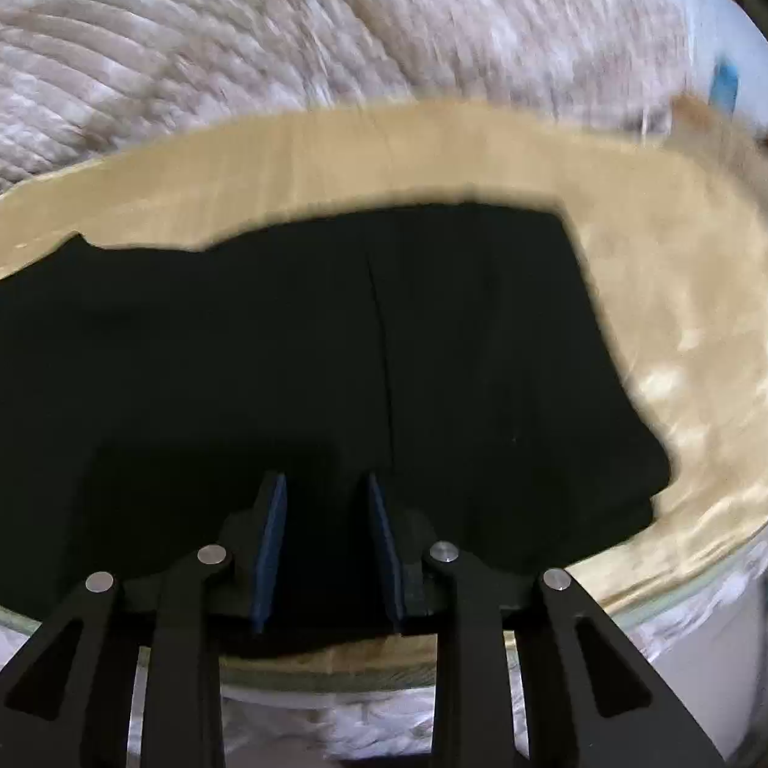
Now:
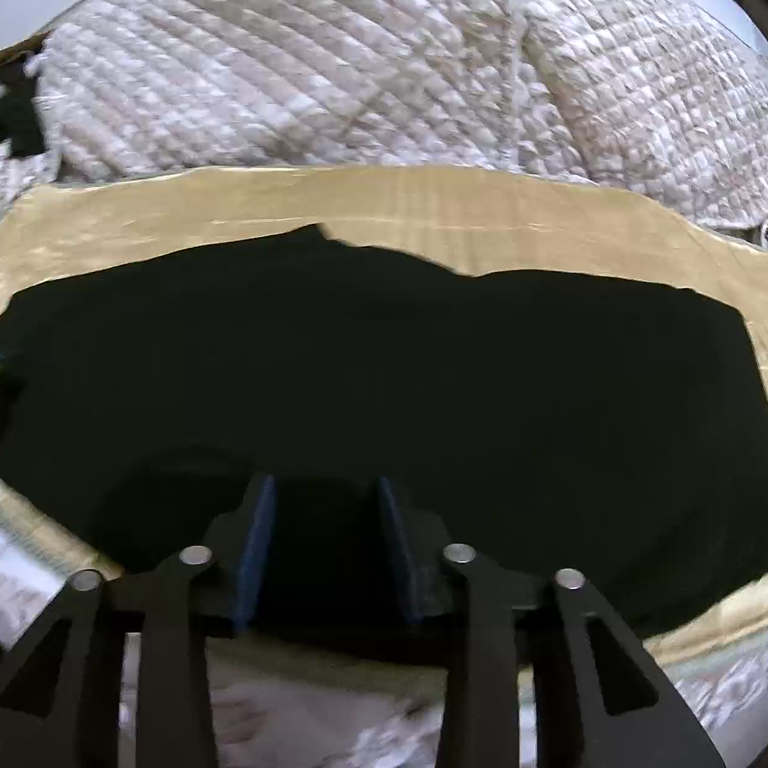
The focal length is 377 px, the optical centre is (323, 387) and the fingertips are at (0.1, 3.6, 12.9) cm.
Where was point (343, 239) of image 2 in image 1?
[98, 243]
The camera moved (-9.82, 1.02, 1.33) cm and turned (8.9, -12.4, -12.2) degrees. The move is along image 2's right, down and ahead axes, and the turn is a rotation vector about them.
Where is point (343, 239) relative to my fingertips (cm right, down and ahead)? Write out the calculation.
In image 1: (98, 243)
Lens distortion: too large to triangulate
Estimated depth ≈ 26.3 cm
Right of the camera ≈ 1.5 cm
Down from the camera ≈ -10.9 cm
Offset = (right, down, depth) − fingertips = (1.5, -10.9, 26.3) − (0.1, 3.6, 12.9) = (1.4, -14.5, 13.4) cm
If I closed now, would that point be between the fingertips? no
